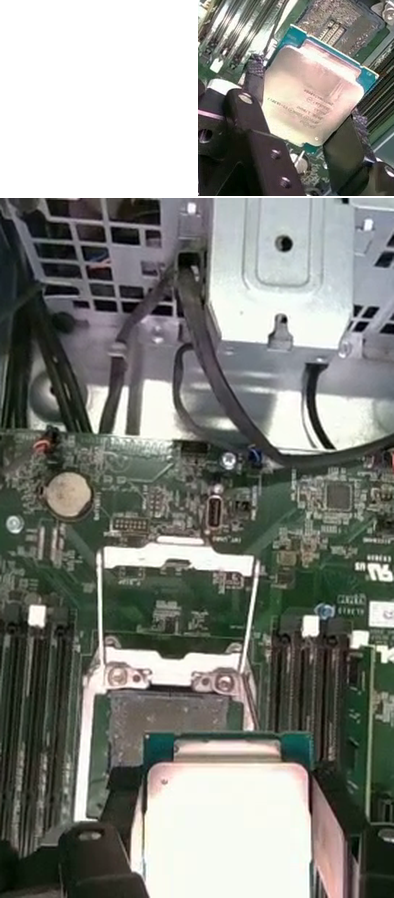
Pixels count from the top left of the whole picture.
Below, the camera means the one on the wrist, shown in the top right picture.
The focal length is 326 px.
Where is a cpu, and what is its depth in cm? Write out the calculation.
Pixel: (314, 92)
Opposite edges: (267, 69), (347, 116)
Span in pixels = √((347 - 267)² + (116 - 69)²) = 93 px
Actual span ≈ 4.3 cm
Depth = focal length × actual span / span in pixels = 326 × 4.3 / 93 = 15.1 cm
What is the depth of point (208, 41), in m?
0.235
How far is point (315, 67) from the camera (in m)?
0.136
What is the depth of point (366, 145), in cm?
13.4
